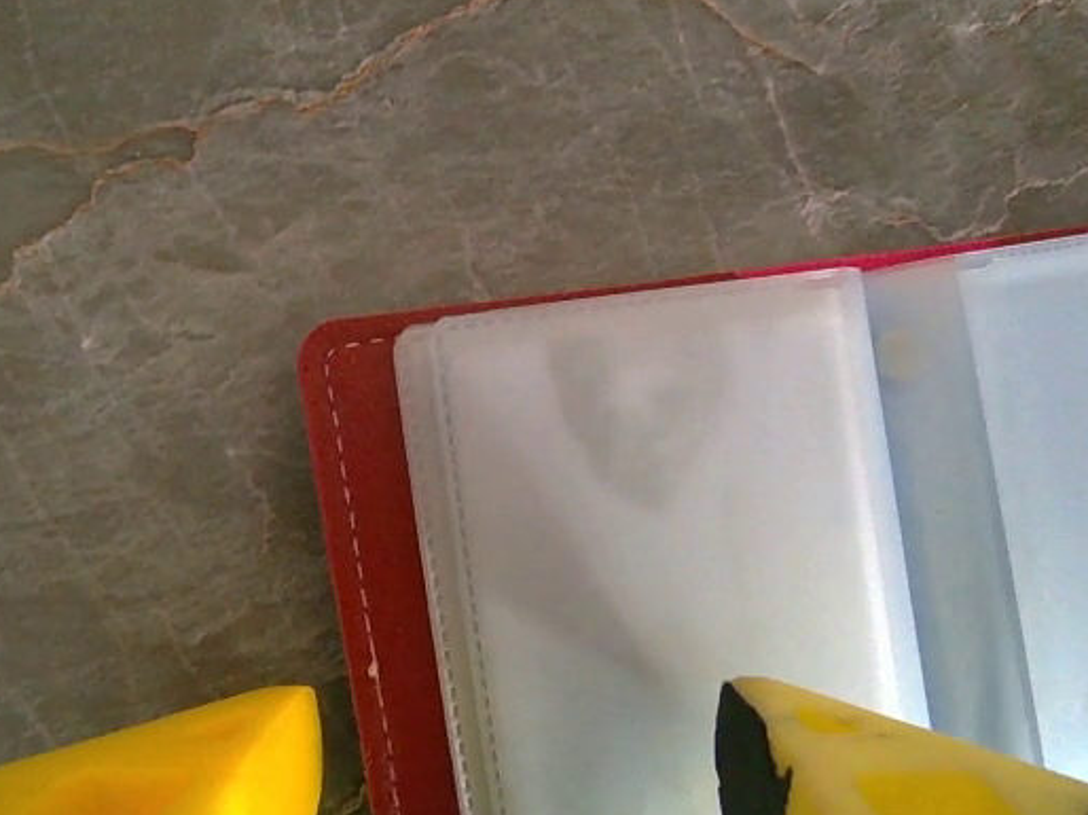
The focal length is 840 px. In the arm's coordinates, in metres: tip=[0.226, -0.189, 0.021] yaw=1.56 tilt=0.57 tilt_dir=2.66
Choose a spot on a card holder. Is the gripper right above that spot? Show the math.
Card holder: pixel (650, 473)
Where the gripper would land: (510, 723)
Gap right in the image ~ 0.018 m
Gap up in the image ~ 0.028 m
Image right, in the arm's axes = (cos(yaw), sin(yaw)) = (cos(1.56), sin(1.56)) = (0.011, 1.000)
Image up, in the arm's axes = (-sin(yaw), cos(yaw)) = (-1.000, 0.011)
Move = gap right * image right + gap up * image up = 0.018 * (0.011, 1.000) + 0.028 * (-1.000, 0.011) = (-0.028, 0.018) m
Goal = tip + move = (0.226, -0.189) + (-0.028, 0.018) = (0.198, -0.171) m
Distance to move = sqrt((-0.028)**2 + 0.018**2) = 0.033 m
Lined up (within 0.02 m)? 0.033 >= 0.02, so no
